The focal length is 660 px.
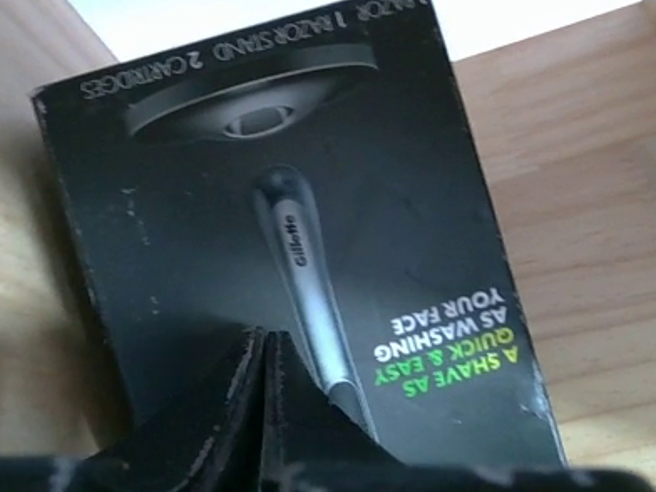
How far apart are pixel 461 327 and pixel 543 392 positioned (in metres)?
0.03

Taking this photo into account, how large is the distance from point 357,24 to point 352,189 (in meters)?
0.04

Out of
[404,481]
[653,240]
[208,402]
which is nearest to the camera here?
[404,481]

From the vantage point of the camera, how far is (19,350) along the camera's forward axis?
0.13 m

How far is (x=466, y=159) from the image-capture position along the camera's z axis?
0.16 m

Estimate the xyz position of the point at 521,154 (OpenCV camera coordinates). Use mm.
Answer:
(77, -36, 268)

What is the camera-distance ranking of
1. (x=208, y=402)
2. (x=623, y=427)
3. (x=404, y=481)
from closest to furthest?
(x=404, y=481)
(x=208, y=402)
(x=623, y=427)

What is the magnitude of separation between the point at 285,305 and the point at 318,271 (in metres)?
0.01

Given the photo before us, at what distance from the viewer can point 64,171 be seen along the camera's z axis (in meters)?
0.15

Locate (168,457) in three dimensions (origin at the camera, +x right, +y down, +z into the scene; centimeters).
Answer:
(-1.9, 2.5, 7.5)

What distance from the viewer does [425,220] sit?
15.8cm

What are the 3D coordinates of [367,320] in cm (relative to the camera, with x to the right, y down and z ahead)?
(0.9, 1.8, 15.7)

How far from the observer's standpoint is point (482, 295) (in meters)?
0.16

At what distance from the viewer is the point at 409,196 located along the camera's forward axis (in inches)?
6.20

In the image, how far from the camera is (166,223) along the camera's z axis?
15.4 centimetres

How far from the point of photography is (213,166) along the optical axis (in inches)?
6.07

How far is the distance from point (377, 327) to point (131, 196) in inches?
2.59

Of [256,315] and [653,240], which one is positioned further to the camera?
[653,240]

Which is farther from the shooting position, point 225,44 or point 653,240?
point 653,240

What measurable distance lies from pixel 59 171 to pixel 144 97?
26 millimetres

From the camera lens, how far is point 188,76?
0.500 feet

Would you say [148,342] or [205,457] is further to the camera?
[148,342]
